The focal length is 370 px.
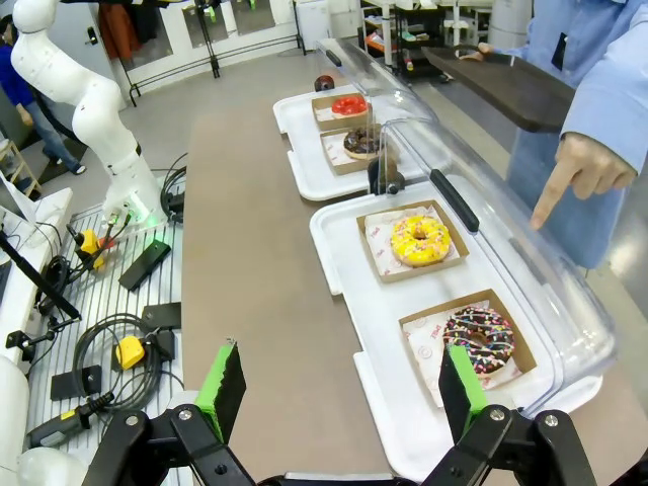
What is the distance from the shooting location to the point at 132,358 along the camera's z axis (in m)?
0.636

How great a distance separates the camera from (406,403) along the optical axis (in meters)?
0.416

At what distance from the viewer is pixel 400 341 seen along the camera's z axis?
1.556ft

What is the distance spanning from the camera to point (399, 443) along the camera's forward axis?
0.373 meters

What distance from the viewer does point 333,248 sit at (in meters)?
0.594

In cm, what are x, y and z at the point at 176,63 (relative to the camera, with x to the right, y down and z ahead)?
(-175.3, -222.5, 370.6)

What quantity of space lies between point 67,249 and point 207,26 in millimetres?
3717

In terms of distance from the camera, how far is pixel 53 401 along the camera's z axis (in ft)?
1.975

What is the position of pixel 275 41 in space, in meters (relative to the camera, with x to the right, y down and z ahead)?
(-0.592, -2.535, 3.904)

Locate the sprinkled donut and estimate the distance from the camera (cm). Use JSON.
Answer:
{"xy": [485, 337], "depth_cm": 43.1}

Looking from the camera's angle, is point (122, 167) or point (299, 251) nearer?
point (299, 251)

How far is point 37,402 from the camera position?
602 millimetres

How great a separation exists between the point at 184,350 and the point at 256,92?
10.214 ft

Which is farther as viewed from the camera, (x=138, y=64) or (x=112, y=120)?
(x=138, y=64)

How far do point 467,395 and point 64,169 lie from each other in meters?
3.937

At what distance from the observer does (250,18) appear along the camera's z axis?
11.877 feet

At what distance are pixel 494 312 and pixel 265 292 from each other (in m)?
0.337

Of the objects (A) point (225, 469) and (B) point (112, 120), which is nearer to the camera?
(A) point (225, 469)
